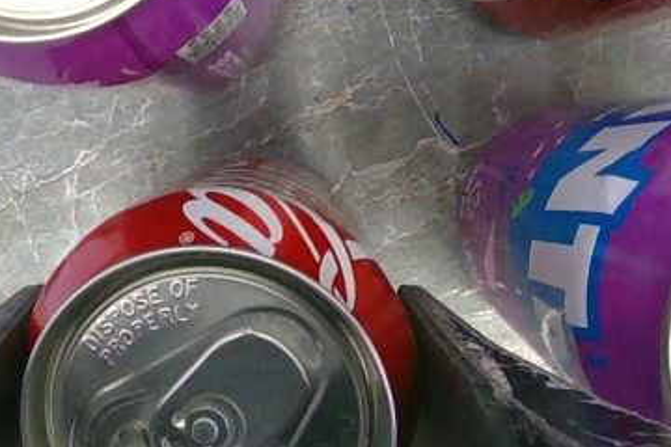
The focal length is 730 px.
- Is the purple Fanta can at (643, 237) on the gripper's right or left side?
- Right.
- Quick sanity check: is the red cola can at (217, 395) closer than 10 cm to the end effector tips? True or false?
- True.
